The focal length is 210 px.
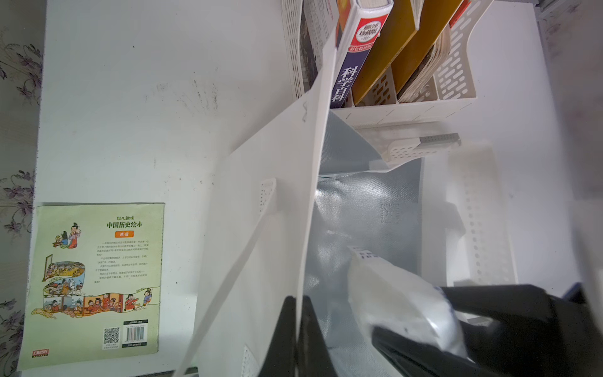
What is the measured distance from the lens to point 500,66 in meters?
0.512

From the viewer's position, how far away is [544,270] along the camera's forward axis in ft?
1.518

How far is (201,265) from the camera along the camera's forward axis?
367mm

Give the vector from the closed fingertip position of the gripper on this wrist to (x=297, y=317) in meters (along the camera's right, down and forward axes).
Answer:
(0.000, -0.005, -0.016)

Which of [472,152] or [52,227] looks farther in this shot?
[472,152]

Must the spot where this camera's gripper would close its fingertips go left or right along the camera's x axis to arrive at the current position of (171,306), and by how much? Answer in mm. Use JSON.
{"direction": "left", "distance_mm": 213}

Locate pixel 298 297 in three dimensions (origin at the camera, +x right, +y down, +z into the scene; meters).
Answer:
(0.000, 0.044, 0.090)

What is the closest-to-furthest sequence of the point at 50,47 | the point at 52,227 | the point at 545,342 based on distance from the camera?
1. the point at 545,342
2. the point at 52,227
3. the point at 50,47

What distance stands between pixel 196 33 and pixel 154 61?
0.316 ft

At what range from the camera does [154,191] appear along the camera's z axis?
37.5cm

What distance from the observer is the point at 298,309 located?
0.083 metres

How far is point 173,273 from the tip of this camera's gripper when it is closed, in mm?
355

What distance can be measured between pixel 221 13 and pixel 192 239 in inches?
16.60

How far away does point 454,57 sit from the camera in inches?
16.28

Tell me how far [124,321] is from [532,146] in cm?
90.0

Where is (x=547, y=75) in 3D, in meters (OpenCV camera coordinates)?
(0.625, -0.260, 0.528)

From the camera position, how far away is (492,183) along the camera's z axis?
46.4 cm

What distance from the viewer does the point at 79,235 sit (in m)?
0.350

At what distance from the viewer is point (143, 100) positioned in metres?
0.390

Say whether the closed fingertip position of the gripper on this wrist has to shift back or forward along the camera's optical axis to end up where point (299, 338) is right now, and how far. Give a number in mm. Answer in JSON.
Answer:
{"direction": "back", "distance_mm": 22}

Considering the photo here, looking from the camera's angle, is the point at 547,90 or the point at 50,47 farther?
the point at 547,90

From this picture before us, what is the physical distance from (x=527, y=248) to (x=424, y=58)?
48.4 cm

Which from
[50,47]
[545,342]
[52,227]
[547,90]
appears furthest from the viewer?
[547,90]

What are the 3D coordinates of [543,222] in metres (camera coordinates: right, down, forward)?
(0.556, 0.076, 0.477)

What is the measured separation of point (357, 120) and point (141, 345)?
1.672 ft

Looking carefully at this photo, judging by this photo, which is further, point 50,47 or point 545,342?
point 50,47

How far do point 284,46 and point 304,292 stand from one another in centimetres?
45.1
